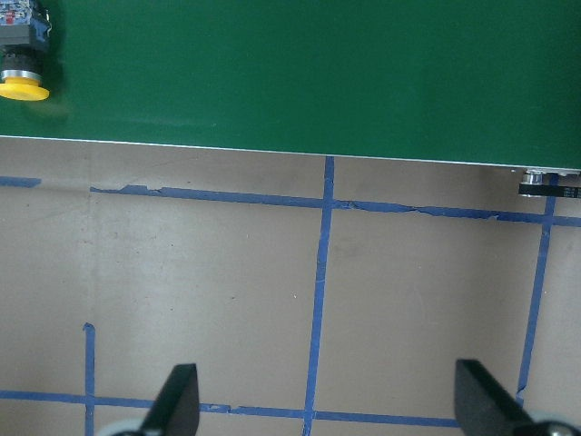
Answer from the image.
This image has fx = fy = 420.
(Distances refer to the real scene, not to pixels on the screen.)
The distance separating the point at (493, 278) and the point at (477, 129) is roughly 0.18 meters.
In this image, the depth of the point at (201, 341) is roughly 0.46 meters.
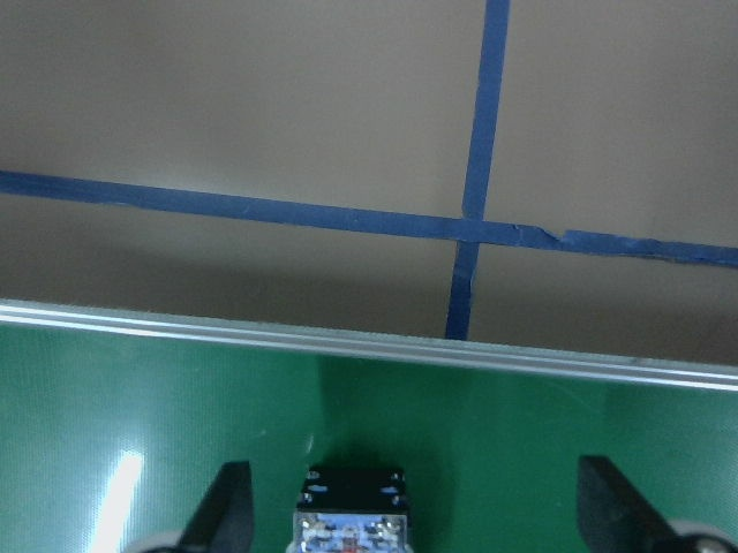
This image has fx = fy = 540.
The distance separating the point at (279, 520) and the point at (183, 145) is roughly 0.16 meters.
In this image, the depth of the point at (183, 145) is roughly 0.24 meters.
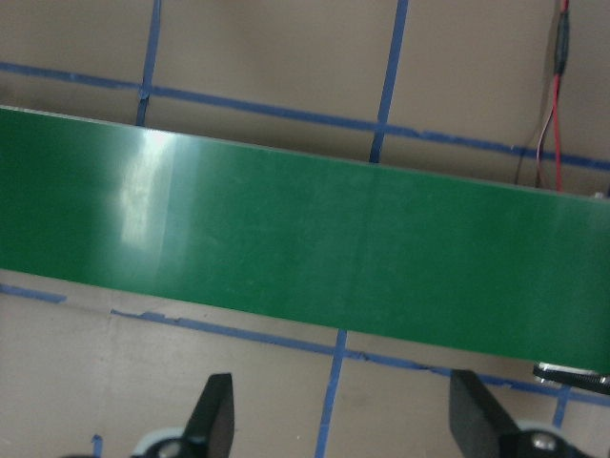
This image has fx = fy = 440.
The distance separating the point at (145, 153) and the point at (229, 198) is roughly 0.08 meters.
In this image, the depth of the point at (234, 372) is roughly 0.48 meters.
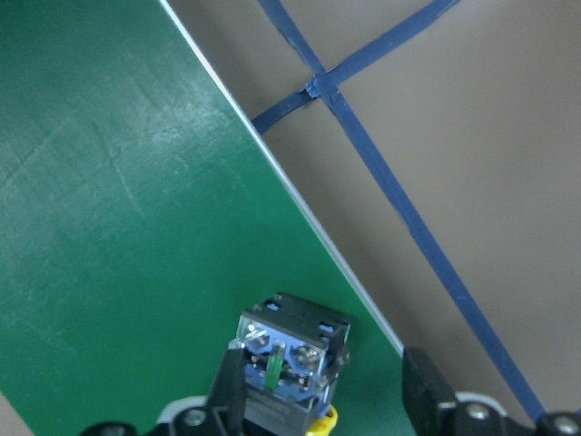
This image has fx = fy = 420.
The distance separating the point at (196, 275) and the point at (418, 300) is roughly 0.13 meters.
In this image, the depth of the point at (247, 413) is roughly 0.15 meters.
